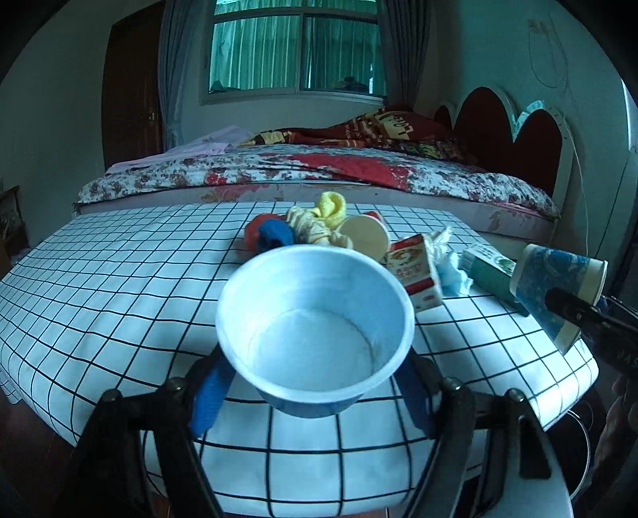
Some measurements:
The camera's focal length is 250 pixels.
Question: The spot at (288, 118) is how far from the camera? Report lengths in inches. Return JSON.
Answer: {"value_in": 65.4}

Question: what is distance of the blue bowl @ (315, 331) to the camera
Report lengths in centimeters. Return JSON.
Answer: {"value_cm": 13.3}

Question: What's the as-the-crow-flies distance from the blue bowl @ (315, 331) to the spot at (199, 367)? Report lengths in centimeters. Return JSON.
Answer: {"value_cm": 6.7}

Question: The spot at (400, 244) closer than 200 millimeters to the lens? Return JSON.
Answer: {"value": false}

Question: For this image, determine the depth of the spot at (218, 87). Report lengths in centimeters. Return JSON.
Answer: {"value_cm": 153.9}

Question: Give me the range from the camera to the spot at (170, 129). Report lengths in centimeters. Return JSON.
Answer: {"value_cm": 149.2}

